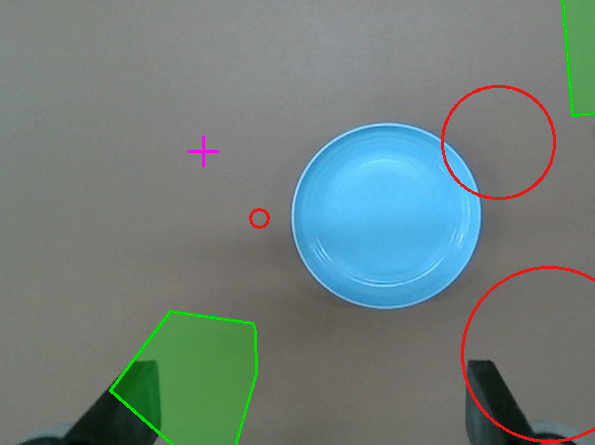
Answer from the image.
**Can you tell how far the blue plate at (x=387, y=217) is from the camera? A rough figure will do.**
Around 22 inches.

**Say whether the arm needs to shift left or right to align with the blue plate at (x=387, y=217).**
Right.

